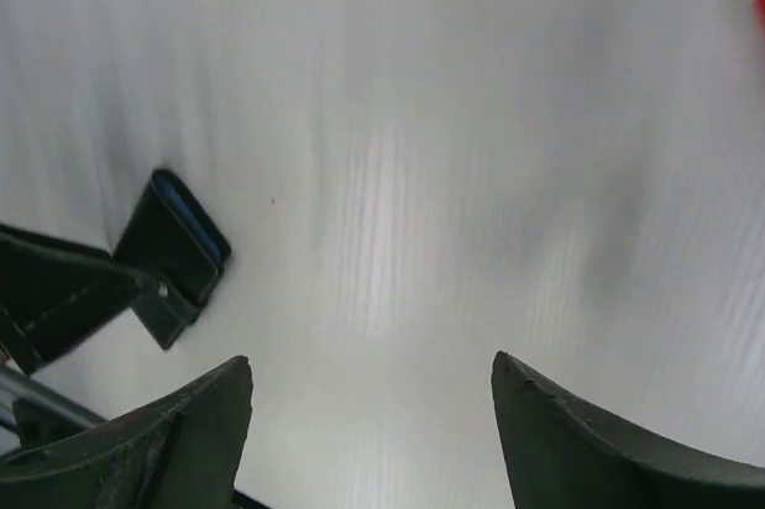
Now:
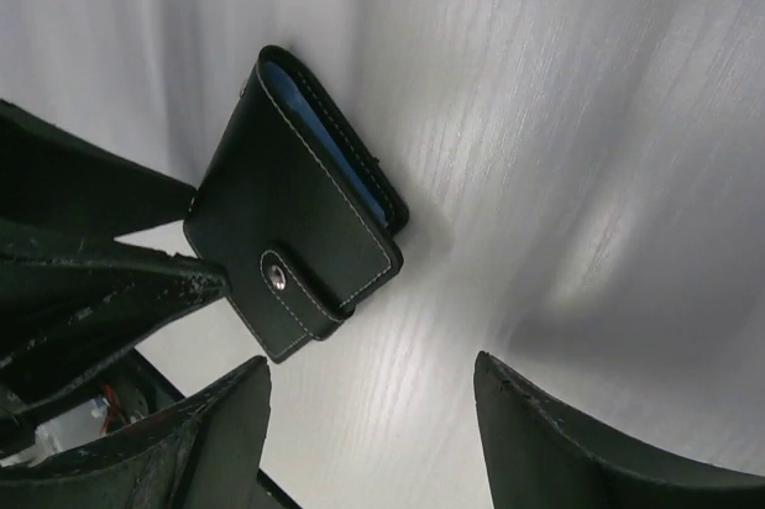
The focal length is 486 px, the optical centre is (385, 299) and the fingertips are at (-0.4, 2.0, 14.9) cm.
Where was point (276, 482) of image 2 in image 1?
[247, 494]
